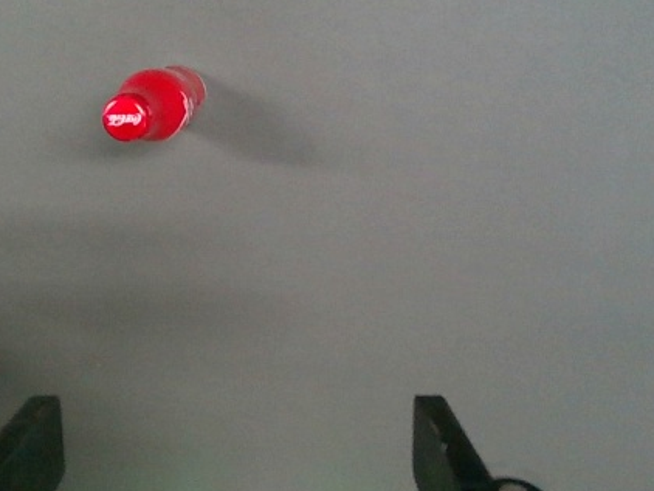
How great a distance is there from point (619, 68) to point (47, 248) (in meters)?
0.56

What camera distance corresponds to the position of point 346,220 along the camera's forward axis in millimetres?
575

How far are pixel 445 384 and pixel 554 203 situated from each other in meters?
0.21

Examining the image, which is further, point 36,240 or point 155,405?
point 155,405

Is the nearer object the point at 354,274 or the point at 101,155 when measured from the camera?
the point at 101,155

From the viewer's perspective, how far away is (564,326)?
63.3 centimetres

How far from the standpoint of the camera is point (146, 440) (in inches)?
24.98

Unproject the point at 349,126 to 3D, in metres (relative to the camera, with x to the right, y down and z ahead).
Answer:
(0.020, -0.110, 0.546)

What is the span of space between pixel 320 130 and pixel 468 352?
10.84 inches

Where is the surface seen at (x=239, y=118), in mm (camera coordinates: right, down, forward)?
(-80, -116, 534)

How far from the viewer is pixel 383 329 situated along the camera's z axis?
616 mm

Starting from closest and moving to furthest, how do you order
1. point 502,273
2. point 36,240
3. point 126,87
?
point 126,87, point 36,240, point 502,273

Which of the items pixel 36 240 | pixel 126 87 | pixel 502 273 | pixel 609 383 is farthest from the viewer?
pixel 609 383

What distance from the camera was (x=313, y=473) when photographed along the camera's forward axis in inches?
26.18

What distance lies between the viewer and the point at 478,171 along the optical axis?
571 millimetres

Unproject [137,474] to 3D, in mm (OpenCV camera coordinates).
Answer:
(-206, 249, 647)

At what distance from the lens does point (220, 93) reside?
20.68 inches

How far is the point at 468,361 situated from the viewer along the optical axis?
0.64 m

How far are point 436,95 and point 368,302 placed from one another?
21.1 cm

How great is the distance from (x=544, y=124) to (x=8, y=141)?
496 millimetres

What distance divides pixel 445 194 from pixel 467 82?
105mm

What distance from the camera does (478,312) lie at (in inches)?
24.39

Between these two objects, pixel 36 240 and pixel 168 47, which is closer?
pixel 168 47
